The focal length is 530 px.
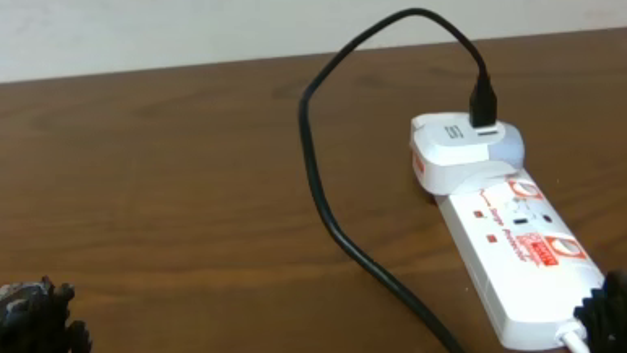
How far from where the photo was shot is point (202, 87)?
0.557 m

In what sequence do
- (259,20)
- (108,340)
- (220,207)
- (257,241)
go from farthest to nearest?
(259,20)
(220,207)
(257,241)
(108,340)

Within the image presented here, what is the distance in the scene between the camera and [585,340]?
0.261m

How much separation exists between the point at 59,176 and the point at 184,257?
0.164 m

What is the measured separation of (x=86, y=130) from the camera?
0.500 m

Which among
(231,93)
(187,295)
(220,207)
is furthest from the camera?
(231,93)

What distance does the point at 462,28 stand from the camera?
614 mm

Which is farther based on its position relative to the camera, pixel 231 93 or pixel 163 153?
pixel 231 93

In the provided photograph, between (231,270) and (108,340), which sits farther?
(231,270)

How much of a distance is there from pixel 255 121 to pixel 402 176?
15.7 centimetres

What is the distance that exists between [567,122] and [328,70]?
9.45 inches

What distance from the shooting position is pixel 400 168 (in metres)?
0.410

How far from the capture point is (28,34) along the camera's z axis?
22.67 inches

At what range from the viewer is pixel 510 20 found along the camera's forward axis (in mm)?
612

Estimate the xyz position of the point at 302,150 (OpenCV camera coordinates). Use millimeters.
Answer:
(-9, -22, 444)

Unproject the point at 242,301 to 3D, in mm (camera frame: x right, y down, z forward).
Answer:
(-42, 73, 318)

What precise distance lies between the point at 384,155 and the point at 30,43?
0.427 meters

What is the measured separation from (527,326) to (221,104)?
35.3 centimetres

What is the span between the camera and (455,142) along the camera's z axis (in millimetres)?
337

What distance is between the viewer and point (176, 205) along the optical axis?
395mm

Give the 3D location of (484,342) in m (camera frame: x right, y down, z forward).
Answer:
(0.090, 0.086, 0.282)

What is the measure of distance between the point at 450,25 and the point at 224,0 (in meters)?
0.260

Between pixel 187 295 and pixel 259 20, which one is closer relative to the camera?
pixel 187 295
